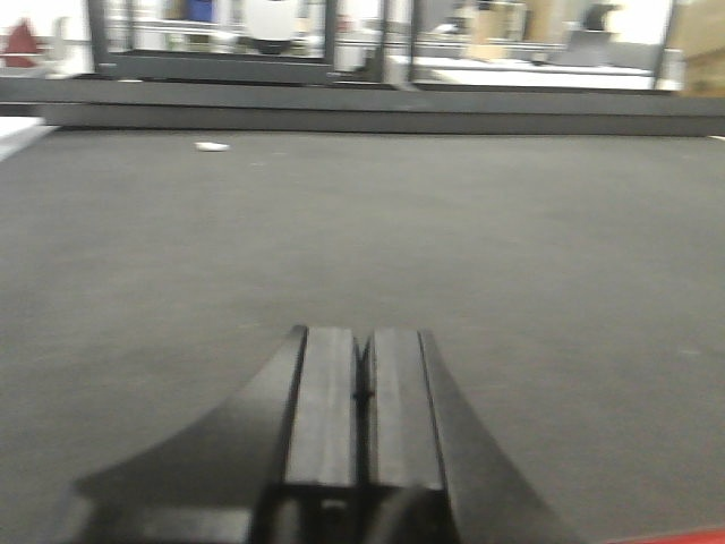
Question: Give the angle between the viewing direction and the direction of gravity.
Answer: Roughly 64°

